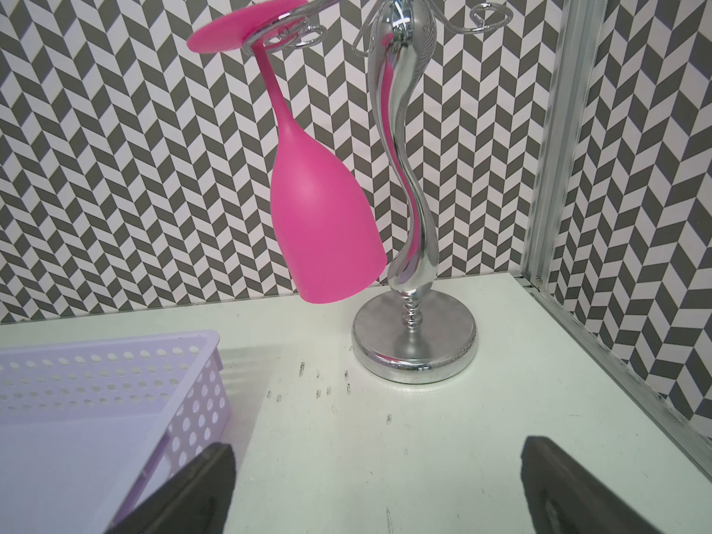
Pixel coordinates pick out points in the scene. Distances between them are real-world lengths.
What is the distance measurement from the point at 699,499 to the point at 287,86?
53.2 centimetres

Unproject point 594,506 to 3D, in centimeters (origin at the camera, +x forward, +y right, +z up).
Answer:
(6.1, 5.1, -4.8)

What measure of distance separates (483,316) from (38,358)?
46.4 cm

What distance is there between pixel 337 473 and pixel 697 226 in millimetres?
379

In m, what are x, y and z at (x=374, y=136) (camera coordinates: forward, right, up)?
(0.426, 0.027, 0.169)

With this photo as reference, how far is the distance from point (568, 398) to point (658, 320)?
0.494 feet

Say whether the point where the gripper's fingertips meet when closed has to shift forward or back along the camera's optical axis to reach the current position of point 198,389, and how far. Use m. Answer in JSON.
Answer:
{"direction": "forward", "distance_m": 0.126}

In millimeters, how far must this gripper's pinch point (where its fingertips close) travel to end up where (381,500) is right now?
158

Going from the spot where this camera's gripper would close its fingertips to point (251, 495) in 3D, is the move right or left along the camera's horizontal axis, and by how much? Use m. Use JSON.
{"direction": "left", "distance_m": 0.082}

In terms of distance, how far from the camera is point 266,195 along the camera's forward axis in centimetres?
45.0

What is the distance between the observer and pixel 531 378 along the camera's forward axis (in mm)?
292

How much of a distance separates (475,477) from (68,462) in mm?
344

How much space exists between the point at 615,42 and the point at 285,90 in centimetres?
39.4

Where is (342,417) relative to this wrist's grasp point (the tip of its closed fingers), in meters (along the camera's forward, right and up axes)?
(0.181, -0.014, -0.077)

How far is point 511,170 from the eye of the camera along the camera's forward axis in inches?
17.70

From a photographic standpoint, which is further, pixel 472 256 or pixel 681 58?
pixel 472 256

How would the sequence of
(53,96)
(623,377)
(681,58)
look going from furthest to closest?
(53,96) > (623,377) > (681,58)

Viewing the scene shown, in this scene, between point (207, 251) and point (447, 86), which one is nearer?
point (447, 86)

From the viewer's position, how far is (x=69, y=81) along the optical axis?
1.262 feet

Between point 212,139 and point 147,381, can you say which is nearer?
point 147,381

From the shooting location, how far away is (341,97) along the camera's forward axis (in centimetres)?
40.6

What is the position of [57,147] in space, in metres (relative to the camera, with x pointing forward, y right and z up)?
(0.411, -0.398, 0.148)

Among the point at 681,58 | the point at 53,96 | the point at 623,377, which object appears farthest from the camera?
the point at 53,96

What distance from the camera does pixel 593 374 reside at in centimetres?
28.8

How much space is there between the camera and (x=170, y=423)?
7.15 inches

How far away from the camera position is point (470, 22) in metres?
0.38

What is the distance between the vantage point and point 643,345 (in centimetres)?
33.4
